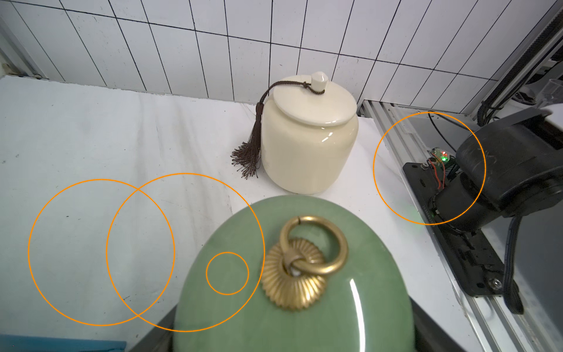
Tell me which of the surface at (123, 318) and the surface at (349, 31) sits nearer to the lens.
surface at (123, 318)
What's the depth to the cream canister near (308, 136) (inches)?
8.1
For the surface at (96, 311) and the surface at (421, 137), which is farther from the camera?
surface at (421, 137)
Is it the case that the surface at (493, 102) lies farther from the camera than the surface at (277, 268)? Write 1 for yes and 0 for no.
1
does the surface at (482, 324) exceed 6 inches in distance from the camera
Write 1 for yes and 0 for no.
1
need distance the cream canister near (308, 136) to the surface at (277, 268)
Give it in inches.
6.3
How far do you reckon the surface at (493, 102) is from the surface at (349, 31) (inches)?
16.0
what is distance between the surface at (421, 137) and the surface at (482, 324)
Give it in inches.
12.2
